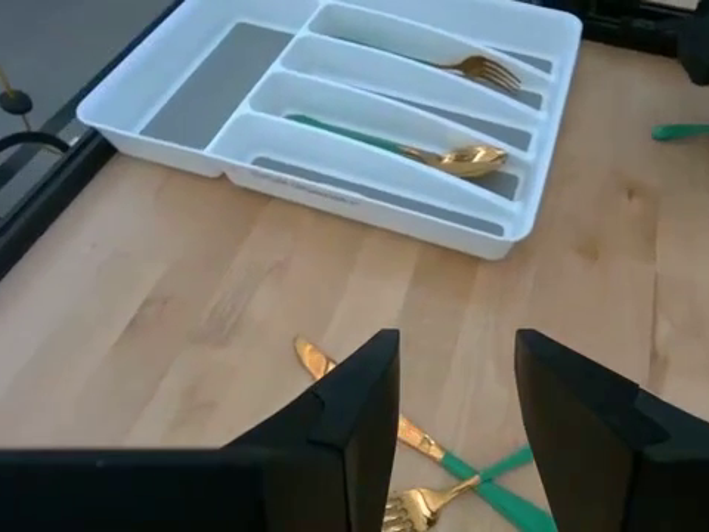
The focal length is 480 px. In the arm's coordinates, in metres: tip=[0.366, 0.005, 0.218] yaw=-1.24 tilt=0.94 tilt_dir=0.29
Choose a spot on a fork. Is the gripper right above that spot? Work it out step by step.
Fork: pixel (412, 507)
Where the gripper would land: (419, 501)
Gap right in the image ~ -0.004 m
Gap up in the image ~ -0.003 m
Image right, in the arm's axes = (cos(yaw), sin(yaw)) = (cos(-1.24), sin(-1.24)) = (0.325, -0.946)
Image up, in the arm's axes = (-sin(yaw), cos(yaw)) = (0.946, 0.325)
Move = gap right * image right + gap up * image up = -0.004 * (0.325, -0.946) + (-0.003) * (0.946, 0.325) = (-0.004, 0.003) m
Target = tip + move = (0.366, 0.005) + (-0.004, 0.003) = (0.362, 0.008) m
Distance to move = sqrt((-0.004)**2 + 0.003**2) = 0.005 m
Lined up (within 0.02 m)? 0.005 < 0.02, so yes
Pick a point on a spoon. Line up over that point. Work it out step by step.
Spoon: pixel (468, 161)
Where the gripper would land: (419, 501)
Gap right in the image ~ 0.042 m
Gap up in the image ~ 0.261 m
Image right, in the arm's axes = (cos(yaw), sin(yaw)) = (cos(-1.24), sin(-1.24)) = (0.325, -0.946)
Image up, in the arm's axes = (-sin(yaw), cos(yaw)) = (0.946, 0.325)
Move = gap right * image right + gap up * image up = 0.042 * (0.325, -0.946) + 0.261 * (0.946, 0.325) = (0.261, 0.045) m
Target = tip + move = (0.366, 0.005) + (0.261, 0.045) = (0.627, 0.050) m
Distance to move = sqrt(0.261**2 + 0.045**2) = 0.265 m
Already lined up (within 0.02 m)? 0.265 >= 0.02, so no
